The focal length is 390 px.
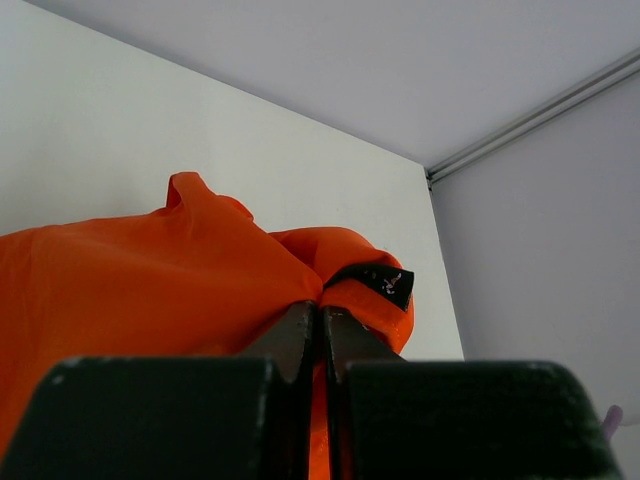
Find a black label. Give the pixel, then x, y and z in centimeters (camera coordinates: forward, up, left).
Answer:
(380, 280), at (12.1, -1.3, -1.8)

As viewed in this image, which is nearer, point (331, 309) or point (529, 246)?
point (331, 309)

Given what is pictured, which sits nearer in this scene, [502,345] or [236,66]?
[236,66]

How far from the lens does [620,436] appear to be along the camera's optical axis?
1.945 ft

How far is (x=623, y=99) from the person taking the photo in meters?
0.654

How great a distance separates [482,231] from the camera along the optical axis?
820 millimetres

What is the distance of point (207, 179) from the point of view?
0.520 meters

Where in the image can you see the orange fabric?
(150,280)

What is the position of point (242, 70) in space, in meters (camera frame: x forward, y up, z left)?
(0.586, 0.249, 0.119)

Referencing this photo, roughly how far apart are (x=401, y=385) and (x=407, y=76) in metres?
0.668

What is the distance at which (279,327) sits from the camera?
0.100 m

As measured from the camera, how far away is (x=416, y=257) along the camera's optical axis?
0.746 m

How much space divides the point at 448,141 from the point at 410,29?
320 millimetres

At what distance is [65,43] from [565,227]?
0.798 m

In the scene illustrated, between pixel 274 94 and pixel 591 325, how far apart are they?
0.642 metres

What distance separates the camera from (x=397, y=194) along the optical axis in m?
0.780

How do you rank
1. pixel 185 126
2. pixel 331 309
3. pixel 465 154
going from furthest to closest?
pixel 465 154 > pixel 185 126 > pixel 331 309

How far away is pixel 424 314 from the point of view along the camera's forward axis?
2.315 ft

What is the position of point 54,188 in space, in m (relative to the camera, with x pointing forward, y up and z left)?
(0.402, 0.050, 0.274)
